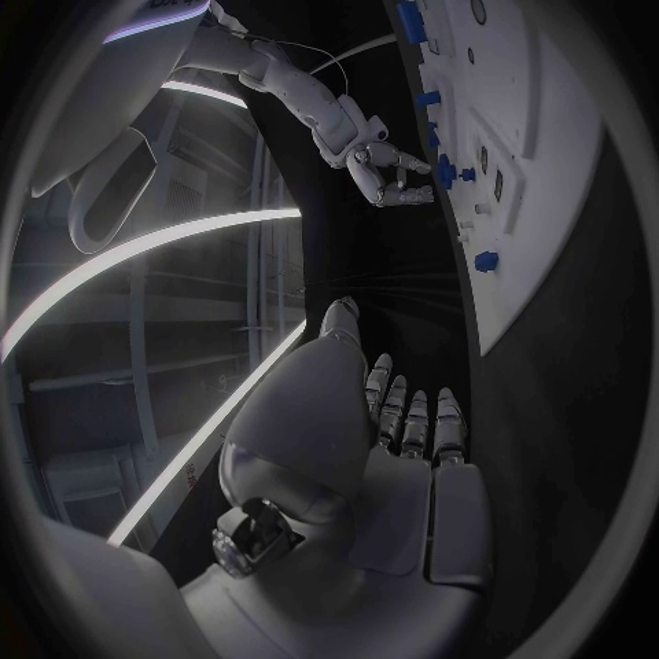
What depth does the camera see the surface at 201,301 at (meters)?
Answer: About 1.804 meters.
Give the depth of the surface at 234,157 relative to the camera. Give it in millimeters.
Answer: I'd estimate 2296 millimeters.
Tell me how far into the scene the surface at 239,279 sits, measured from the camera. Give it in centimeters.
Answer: It's 230.4 centimeters away.
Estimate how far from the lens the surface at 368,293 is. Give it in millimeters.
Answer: Approximately 1208 millimeters.
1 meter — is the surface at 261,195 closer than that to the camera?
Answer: nope
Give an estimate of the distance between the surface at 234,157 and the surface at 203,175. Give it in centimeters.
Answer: The distance is about 66.9 centimeters.
